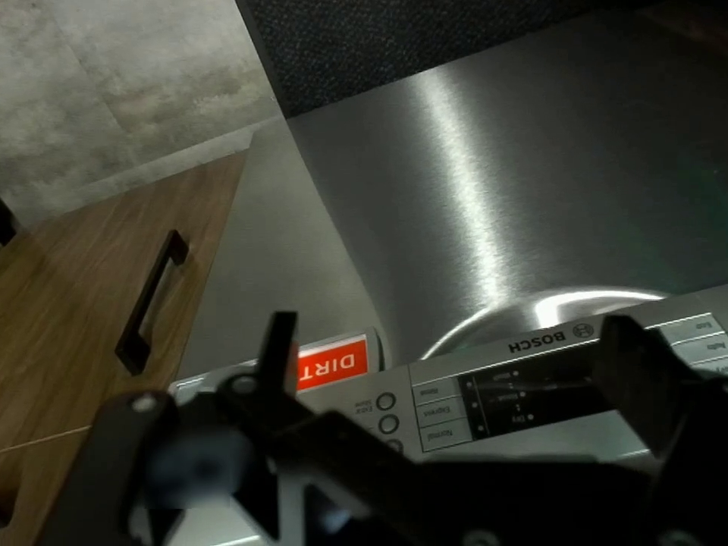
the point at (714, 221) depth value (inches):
16.2
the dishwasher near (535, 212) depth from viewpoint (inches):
19.4
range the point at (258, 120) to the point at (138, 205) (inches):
10.7
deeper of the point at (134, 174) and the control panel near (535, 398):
point at (134, 174)
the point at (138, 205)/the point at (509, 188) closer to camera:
point at (509, 188)
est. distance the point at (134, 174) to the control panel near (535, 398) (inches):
37.5
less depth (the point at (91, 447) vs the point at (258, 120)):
point at (91, 447)
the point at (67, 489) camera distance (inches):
3.3
